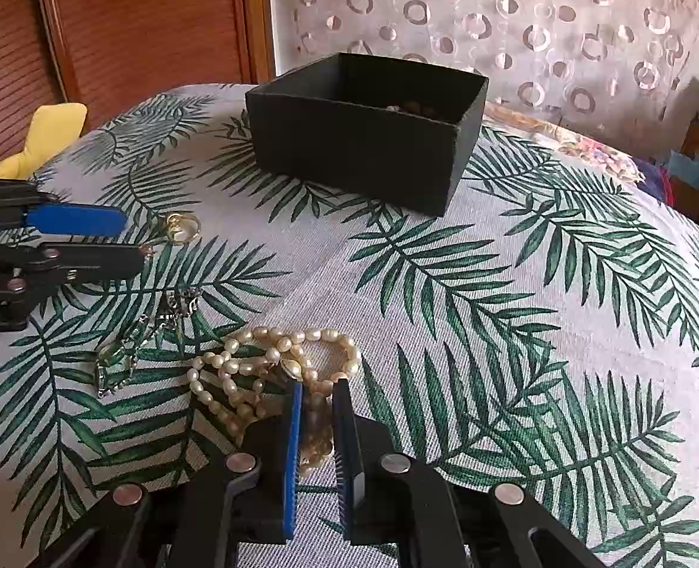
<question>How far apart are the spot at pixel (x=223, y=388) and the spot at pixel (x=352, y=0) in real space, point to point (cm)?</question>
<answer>The distance is about 217.7 cm.</answer>
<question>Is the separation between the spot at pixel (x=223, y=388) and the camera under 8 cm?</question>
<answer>no</answer>
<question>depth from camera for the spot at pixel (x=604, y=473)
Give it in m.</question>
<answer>I'd estimate 0.102 m.</answer>
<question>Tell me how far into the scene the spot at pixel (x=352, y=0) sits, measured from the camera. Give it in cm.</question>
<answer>Approximately 158.2 cm.</answer>
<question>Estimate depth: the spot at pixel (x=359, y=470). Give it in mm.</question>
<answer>It's 75 mm away.</answer>
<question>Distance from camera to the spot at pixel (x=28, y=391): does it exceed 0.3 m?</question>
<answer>no</answer>
